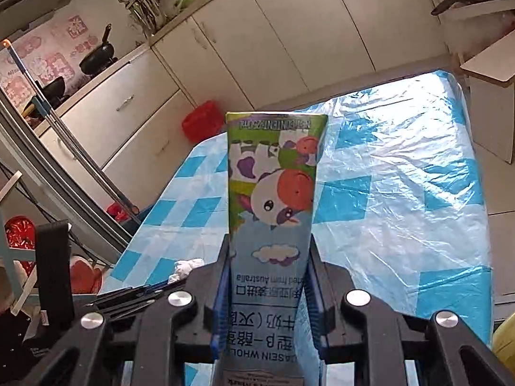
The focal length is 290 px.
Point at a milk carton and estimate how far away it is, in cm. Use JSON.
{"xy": [272, 187], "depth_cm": 10.1}
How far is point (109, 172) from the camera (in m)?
1.30
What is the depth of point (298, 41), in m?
1.29
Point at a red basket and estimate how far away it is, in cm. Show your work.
Location: (203, 125)
Opposite edges: (182, 131), (225, 112)
Size in the image = sqrt((225 - 182)^2 + (131 - 112)^2) = 47 px
Actual size: about 27.6 cm
Distance = focal length * actual size / size in the image = 290 * 27.6 / 47 = 170.3 cm
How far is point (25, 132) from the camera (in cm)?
60.2
